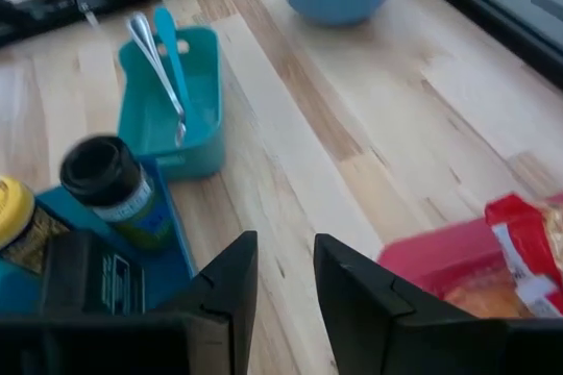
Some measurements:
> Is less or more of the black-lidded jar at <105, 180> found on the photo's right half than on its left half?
Less
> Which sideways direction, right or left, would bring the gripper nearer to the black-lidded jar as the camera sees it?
Left
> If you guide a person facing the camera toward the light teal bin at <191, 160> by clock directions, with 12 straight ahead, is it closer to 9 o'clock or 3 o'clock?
3 o'clock
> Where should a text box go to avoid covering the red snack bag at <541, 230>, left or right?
Left
